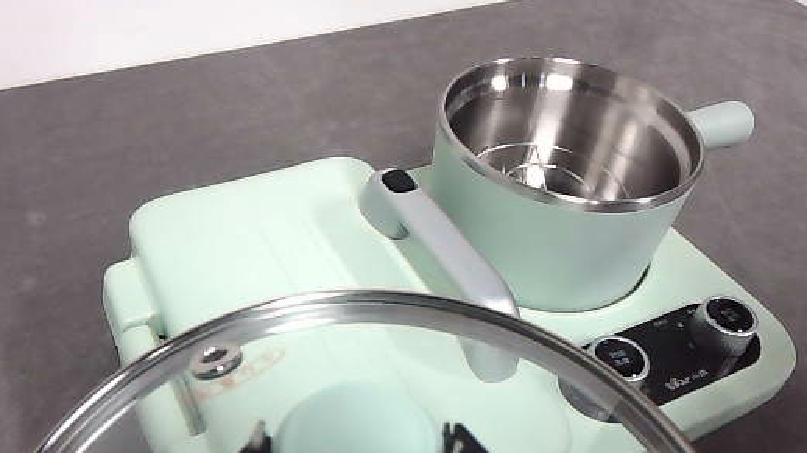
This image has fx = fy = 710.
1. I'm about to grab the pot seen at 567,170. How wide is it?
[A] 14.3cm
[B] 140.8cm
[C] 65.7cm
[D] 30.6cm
A
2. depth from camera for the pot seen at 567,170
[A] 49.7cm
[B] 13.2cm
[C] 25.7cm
A
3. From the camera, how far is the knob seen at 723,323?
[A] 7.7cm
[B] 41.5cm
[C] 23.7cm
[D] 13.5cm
B
